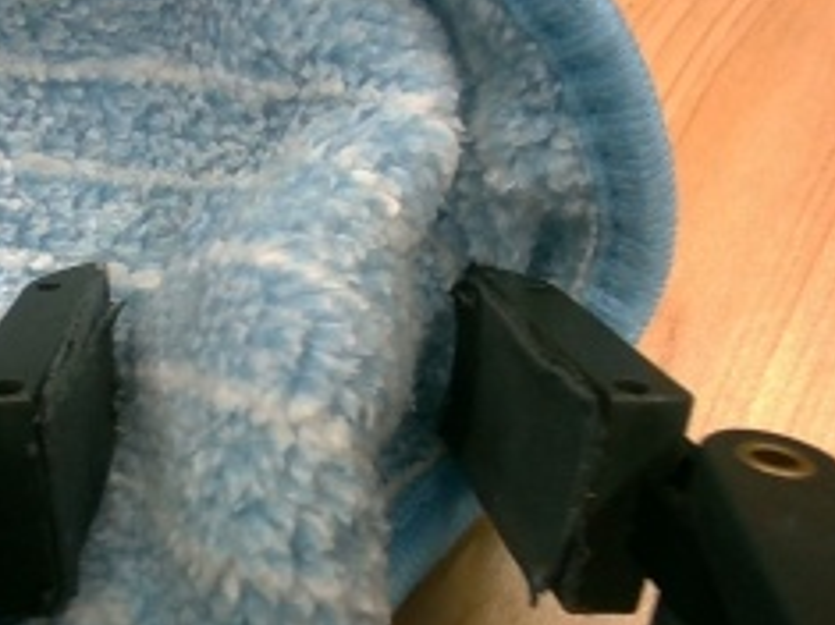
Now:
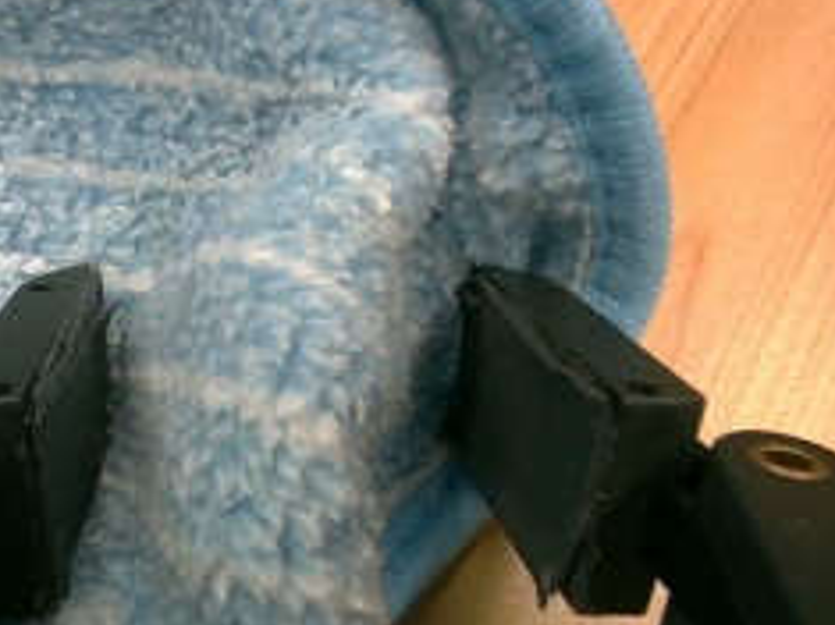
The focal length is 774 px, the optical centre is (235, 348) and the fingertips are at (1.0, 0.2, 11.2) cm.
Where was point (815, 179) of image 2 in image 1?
[822, 191]
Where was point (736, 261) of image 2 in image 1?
[743, 268]
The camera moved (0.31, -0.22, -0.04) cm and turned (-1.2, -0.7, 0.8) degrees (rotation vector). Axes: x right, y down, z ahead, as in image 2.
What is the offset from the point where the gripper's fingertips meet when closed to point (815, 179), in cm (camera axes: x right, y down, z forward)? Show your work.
Same point in image 1: (822, 191)
Lens distortion: small
Corrected for the turn = (822, 191) rotated by (1.2, 0.7, -0.8) degrees = (837, 164)
Disparity in x = 837 - 815 = 22 px
Pixels from centre = 837 - 235 = 602 px
Depth = (focal length * move right - pixels from centre * move ahead) / disparity = (774 * 0.31 - 602 * (-0.04)) / 22 = (239.94 - (-24.08)) / 22 = 264.02 / 22 = 12.0 cm
Right of the camera = (x - centre x) * depth / focal length = (815 - 235) * 12.0 / 774 = 9.0 cm
Down from the camera = (y - centre y) * depth / focal length = (179 - 348) * 12.0 / 774 = -2.6 cm
From the fingertips = (right, down, depth) - fingertips = (9.0, -2.6, 12.0) - (1.0, 0.2, 11.2) = (8.0, -2.8, 0.8) cm
Between the fingers? no
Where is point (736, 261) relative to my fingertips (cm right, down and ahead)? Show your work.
Same point in image 1: (743, 268)
Lens distortion: small
Corrected for the turn = (743, 268) rotated by (1.2, 0.7, -0.8) degrees = (757, 244)
Disparity in x = 757 - 736 = 21 px
Pixels from centre = 757 - 235 = 522 px
Depth = (focal length * move right - pixels from centre * move ahead) / disparity = (774 * 0.31 - 522 * (-0.04)) / 21 = (239.94 - (-20.88)) / 21 = 260.82 / 21 = 12.4 cm
Right of the camera = (x - centre x) * depth / focal length = (736 - 235) * 12.4 / 774 = 8.0 cm
Down from the camera = (y - centre y) * depth / focal length = (261 - 348) * 12.4 / 774 = -1.4 cm
From the fingertips = (right, down, depth) - fingertips = (8.0, -1.4, 12.4) - (1.0, 0.2, 11.2) = (7.0, -1.6, 1.2) cm
Between the fingers? no
